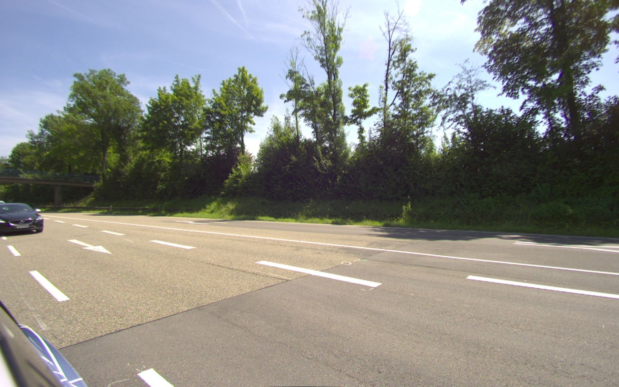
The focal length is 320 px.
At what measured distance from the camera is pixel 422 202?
19.1m

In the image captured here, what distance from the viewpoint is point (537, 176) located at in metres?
15.9

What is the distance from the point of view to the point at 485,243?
9182 millimetres

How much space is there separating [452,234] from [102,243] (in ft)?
41.1

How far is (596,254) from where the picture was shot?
282 inches

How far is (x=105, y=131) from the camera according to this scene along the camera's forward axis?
162 ft

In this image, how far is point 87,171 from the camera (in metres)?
54.0

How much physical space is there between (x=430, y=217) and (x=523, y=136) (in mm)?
6440

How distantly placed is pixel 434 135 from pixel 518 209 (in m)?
6.86

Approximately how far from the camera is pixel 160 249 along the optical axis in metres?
9.53

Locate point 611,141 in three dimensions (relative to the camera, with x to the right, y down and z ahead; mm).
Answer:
(13869, -2229, 14533)

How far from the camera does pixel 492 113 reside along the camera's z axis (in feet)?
59.3

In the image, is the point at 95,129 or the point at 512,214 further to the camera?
the point at 95,129

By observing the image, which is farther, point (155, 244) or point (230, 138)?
point (230, 138)

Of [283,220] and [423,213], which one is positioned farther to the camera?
[283,220]

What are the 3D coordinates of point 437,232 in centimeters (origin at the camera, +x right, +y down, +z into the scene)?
(546, 157, 1317)

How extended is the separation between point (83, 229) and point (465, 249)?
1754 cm

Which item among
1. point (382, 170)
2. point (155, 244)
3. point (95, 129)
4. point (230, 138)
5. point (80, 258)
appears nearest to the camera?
point (80, 258)

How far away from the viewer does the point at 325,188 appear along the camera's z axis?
78.4 ft

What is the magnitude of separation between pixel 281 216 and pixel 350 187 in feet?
19.5

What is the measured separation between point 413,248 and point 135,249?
789 centimetres

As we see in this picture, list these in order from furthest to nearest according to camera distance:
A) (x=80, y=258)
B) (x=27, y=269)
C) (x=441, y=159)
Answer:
(x=441, y=159) > (x=80, y=258) > (x=27, y=269)

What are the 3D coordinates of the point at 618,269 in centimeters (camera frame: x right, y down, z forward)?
(570, 136, 585)
